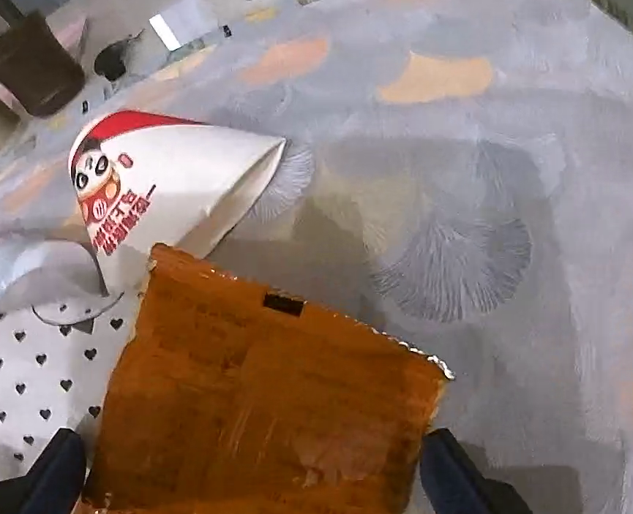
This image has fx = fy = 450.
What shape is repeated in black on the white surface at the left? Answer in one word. Hearts
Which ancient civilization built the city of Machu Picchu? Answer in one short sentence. The Inca built Machu Picchu.
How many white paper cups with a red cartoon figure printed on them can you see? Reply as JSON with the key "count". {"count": 1}
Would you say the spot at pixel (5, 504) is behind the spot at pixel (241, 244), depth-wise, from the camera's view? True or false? false
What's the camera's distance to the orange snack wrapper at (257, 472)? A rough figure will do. 10 centimeters
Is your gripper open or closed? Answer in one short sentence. Your gripper is open, with its two fingers spread well apart.
